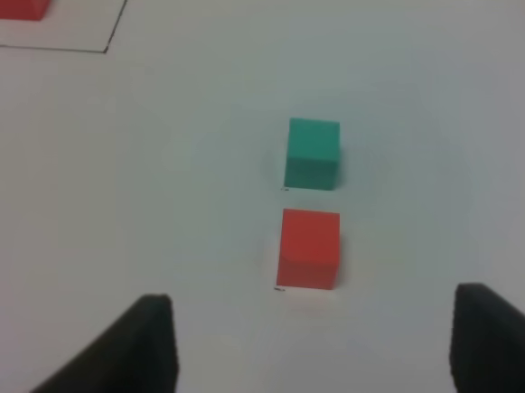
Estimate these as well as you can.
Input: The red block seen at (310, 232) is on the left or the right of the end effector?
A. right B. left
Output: A. right
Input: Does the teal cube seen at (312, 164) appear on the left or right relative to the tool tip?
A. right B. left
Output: A. right
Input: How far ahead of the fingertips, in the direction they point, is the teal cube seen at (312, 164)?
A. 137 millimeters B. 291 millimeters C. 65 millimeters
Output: B. 291 millimeters
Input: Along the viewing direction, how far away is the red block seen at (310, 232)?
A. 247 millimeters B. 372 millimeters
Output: B. 372 millimeters
